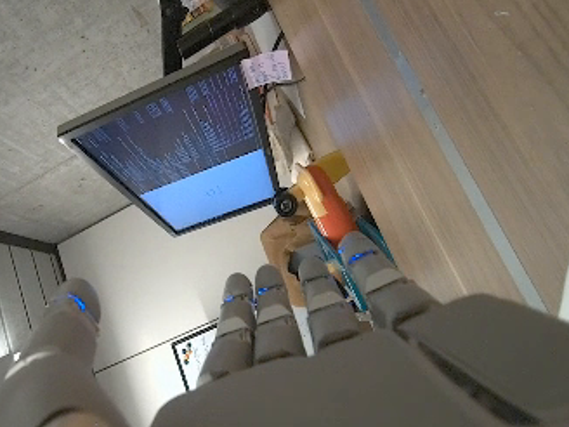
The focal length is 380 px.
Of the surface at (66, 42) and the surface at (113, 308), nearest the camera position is the surface at (66, 42).
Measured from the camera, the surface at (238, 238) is 8 feet away.
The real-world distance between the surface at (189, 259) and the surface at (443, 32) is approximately 7 feet.
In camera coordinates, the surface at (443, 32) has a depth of 1 foot.
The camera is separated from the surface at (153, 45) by 5 feet.
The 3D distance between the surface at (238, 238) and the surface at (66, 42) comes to 5 feet.
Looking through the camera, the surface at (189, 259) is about 8 feet away.
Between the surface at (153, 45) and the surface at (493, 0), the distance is 5 feet.
